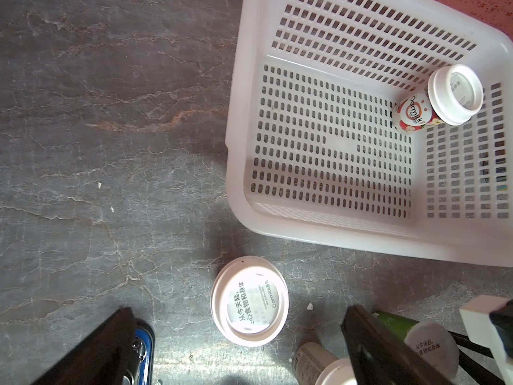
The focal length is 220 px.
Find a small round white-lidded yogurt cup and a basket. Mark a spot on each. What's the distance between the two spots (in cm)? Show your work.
Small round white-lidded yogurt cup: at (249, 291), depth ≈ 20.5 cm
Basket: at (331, 179), depth ≈ 30.6 cm
Difference in the image plane ≈ 15.7 cm
Depth difference = 30.6 - 20.5 = 10.1 cm
Distance = √(difference in the image plane² + depth difference²) = √(15.7² + 10.1²) = 18.7 cm
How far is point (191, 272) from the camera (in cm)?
25.7
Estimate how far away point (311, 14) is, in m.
0.258
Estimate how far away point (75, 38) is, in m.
0.258
